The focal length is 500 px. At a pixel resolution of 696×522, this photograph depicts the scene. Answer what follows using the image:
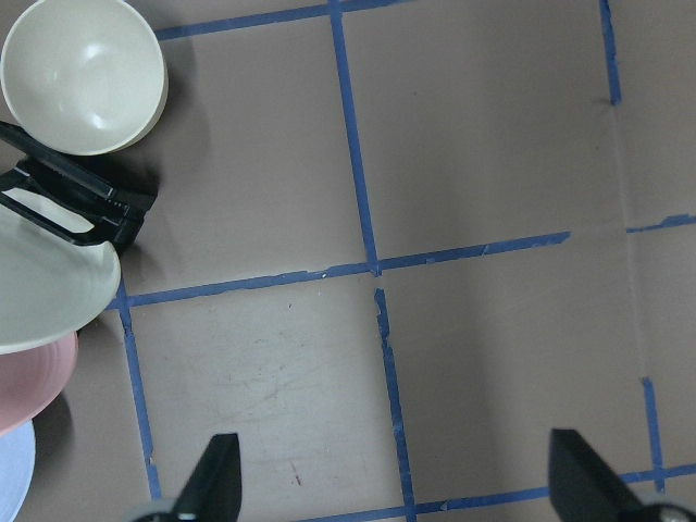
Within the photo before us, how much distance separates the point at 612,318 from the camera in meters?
0.472

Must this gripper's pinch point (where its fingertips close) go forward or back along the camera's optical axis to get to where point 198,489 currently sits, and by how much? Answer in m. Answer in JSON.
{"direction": "back", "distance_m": 0.045}

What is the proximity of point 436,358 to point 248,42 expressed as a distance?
0.341m

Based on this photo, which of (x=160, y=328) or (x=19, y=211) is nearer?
(x=19, y=211)

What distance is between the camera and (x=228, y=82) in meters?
0.463

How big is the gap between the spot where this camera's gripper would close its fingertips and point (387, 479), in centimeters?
36.2

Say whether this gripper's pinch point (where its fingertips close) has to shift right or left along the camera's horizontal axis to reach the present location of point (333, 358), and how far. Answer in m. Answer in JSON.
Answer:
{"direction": "left", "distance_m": 0.029}

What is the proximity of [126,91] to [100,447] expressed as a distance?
33.8cm

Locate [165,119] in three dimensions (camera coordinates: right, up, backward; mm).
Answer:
(-171, 133, -466)

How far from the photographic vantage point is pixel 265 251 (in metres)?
0.473

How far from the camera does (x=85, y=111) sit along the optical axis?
1.500ft

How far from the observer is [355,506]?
1.608 feet

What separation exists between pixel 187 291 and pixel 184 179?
10.5cm

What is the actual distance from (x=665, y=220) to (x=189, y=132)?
447 millimetres

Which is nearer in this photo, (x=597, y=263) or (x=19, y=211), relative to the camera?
(x=19, y=211)

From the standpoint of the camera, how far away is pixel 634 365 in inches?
18.70

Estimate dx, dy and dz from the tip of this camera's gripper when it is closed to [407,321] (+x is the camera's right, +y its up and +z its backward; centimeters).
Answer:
(4.1, 0.2, -31.7)

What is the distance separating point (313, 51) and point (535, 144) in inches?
8.68

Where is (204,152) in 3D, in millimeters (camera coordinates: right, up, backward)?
(-135, 102, -468)

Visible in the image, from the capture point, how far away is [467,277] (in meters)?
0.473

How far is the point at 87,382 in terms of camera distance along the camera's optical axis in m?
0.483

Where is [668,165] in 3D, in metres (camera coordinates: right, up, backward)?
(0.292, 0.089, -0.463)

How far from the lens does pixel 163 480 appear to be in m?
0.490

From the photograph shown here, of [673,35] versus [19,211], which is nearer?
[19,211]

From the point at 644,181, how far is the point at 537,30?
169mm
